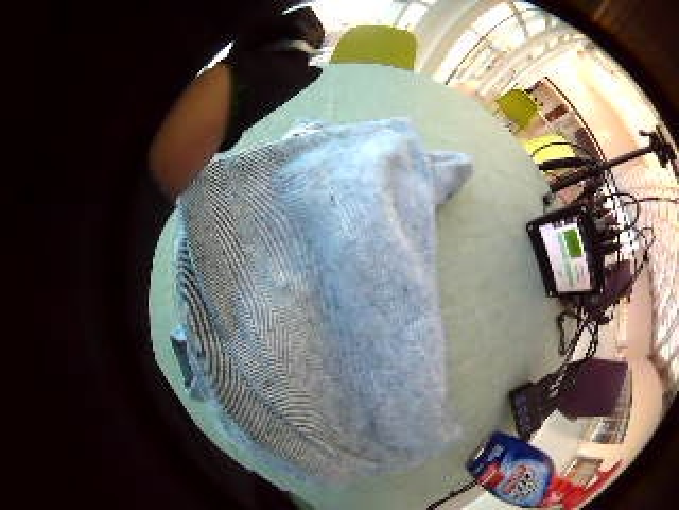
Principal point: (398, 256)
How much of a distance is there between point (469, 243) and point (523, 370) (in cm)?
20.0

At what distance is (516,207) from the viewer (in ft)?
0.743

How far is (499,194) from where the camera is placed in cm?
21.7

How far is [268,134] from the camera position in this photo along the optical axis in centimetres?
12.6

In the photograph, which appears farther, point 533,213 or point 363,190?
point 533,213

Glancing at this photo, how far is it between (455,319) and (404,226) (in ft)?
0.330

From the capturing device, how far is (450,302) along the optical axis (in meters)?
0.150

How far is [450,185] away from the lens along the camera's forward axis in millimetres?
143

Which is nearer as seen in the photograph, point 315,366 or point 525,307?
point 315,366

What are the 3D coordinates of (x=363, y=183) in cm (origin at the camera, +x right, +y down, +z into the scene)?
(-1.9, -4.2, 9.2)

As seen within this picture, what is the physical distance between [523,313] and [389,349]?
0.654 ft

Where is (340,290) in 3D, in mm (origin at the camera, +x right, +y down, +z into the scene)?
(-29, 17, 84)

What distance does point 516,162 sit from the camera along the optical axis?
10.82 inches

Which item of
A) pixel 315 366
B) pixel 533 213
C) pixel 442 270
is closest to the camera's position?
pixel 315 366

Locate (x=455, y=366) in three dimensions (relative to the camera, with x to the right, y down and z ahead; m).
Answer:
(0.054, 0.103, 0.137)

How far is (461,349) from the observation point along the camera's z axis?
14.3cm

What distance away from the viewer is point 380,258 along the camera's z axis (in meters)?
0.089

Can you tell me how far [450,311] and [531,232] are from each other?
0.196m

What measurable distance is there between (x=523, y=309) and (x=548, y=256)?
3.88 inches

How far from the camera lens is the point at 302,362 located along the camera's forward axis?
0.229 feet

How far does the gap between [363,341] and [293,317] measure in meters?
0.038

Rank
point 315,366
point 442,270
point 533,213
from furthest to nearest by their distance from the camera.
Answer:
point 533,213 → point 442,270 → point 315,366

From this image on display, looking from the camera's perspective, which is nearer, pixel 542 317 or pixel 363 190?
pixel 363 190
